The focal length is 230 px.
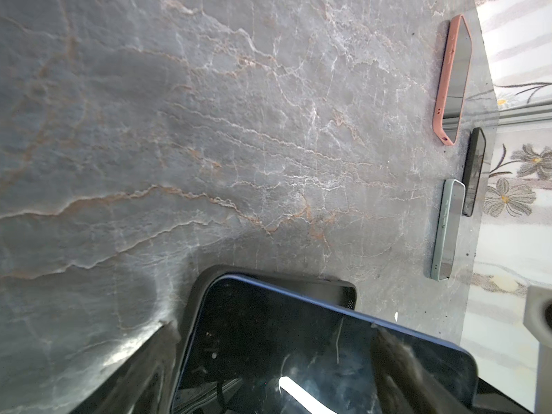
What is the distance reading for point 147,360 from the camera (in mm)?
72

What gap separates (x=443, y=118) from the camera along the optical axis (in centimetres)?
30.2

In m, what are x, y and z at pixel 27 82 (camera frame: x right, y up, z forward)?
(-0.081, 0.038, 0.074)

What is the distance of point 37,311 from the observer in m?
0.082

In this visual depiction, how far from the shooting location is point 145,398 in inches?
2.98

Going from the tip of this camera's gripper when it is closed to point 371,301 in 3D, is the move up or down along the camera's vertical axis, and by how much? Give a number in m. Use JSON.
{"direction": "down", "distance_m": 0.042}

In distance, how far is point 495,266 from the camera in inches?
23.98

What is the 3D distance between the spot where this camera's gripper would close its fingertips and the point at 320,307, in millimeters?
37

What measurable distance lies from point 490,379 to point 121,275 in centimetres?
84.2

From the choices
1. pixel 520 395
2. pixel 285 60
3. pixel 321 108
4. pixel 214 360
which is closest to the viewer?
pixel 214 360

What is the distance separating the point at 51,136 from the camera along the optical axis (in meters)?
0.079

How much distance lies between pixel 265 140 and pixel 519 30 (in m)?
0.636

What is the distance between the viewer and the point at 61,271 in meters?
0.084

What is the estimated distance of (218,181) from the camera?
4.74 inches

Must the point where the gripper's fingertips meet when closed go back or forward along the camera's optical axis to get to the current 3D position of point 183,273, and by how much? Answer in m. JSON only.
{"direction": "forward", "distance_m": 0.019}

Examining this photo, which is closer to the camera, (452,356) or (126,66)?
(126,66)

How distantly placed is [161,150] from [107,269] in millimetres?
51

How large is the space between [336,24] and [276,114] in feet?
0.289

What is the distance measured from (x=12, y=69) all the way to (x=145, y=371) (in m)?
0.098

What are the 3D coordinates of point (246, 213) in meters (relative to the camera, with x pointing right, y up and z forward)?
(-0.017, -0.003, 0.133)

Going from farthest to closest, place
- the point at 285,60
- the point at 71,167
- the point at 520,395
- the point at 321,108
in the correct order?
the point at 520,395 > the point at 321,108 > the point at 285,60 > the point at 71,167

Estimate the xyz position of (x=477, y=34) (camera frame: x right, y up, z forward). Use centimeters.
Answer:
(34.9, 28.1, 40.1)

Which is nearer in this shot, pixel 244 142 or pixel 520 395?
pixel 244 142

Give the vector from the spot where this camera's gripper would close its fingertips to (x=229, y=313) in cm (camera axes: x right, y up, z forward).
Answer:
(-2.1, 0.1, 2.0)

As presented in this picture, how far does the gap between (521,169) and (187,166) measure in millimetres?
860

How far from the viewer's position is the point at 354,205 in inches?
8.08
